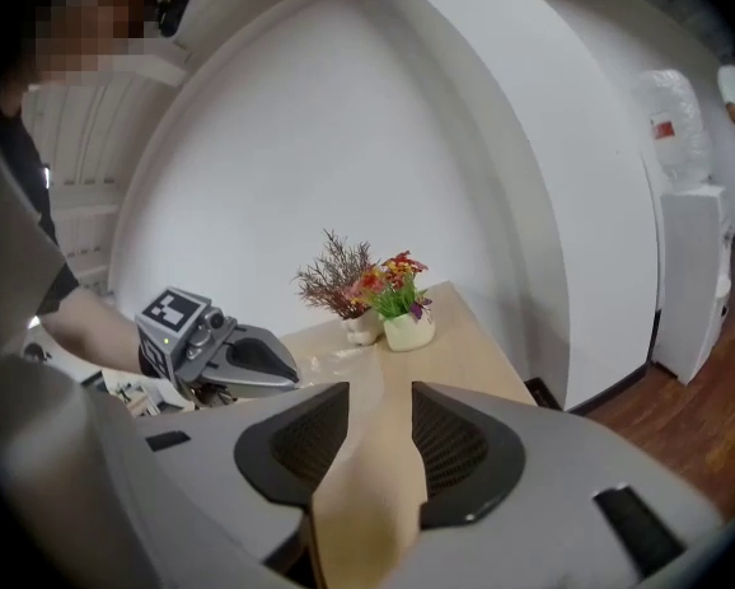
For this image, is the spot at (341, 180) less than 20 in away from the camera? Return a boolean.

False

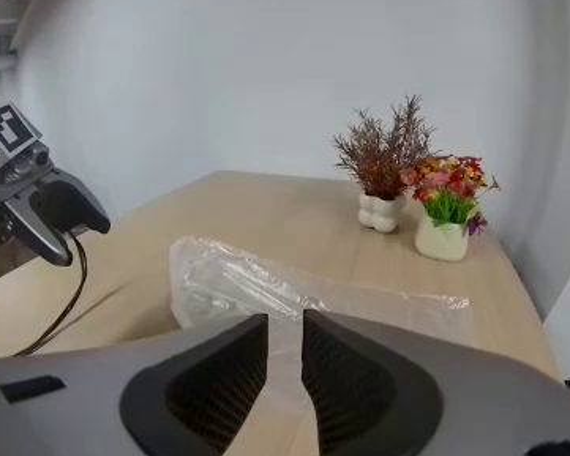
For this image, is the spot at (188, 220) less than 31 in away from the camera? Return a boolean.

True

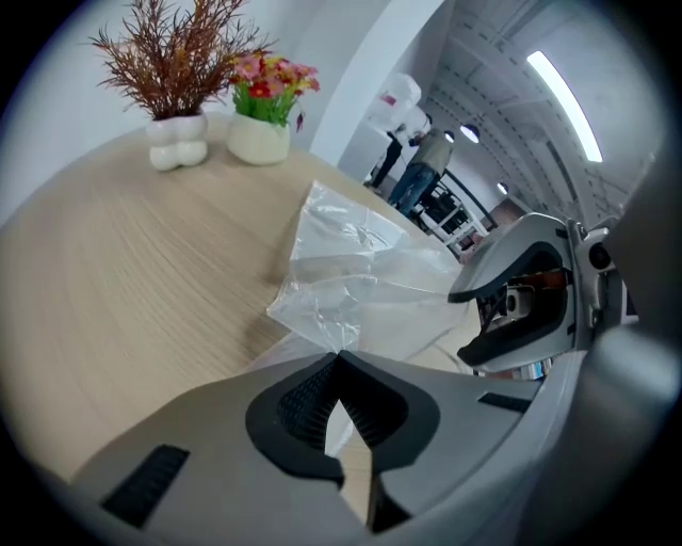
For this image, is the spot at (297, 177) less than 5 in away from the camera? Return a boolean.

False

